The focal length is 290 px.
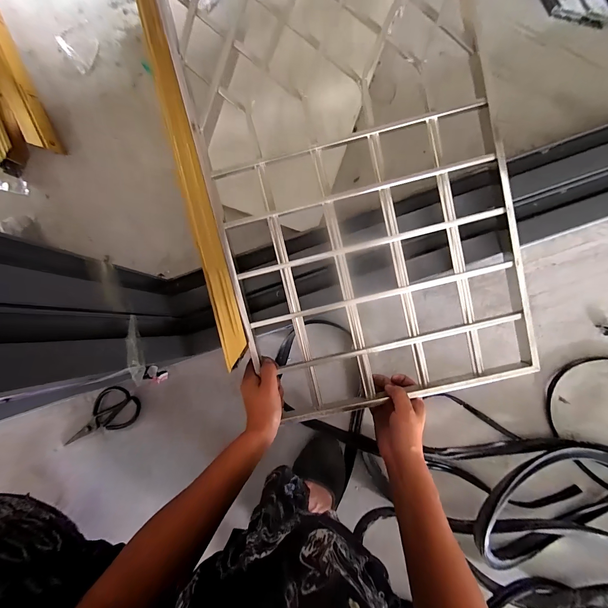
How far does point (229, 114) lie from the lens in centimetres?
52.4

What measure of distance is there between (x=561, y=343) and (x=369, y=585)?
53.3cm

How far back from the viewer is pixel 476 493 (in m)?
0.529

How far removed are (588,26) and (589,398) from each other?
63.1 centimetres

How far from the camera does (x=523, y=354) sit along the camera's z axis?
447 mm

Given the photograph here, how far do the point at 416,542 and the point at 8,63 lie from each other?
3.367 feet

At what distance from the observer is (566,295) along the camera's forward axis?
1.656 ft

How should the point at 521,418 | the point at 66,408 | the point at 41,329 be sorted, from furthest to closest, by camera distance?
the point at 66,408, the point at 521,418, the point at 41,329

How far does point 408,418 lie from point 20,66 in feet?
3.059

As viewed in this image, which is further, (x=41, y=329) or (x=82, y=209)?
(x=82, y=209)

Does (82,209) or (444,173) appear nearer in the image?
(444,173)

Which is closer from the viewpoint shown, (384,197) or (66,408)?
(384,197)

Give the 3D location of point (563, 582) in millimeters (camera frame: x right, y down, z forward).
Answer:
(448, 481, 501)

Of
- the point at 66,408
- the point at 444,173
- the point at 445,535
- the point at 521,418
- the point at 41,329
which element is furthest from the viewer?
the point at 66,408

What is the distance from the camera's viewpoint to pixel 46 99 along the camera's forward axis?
548 millimetres

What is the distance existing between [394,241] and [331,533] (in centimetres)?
35.6

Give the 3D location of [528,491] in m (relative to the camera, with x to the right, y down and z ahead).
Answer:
(0.368, 0.308, 0.475)

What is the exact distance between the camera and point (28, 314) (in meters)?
0.267

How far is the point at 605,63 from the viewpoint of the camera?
19.26 inches

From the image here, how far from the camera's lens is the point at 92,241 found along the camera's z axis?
578 millimetres

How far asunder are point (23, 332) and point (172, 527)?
25.5 cm

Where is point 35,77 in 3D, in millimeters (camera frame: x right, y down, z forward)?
(-517, -435, 559)

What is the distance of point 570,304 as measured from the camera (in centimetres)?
50.3
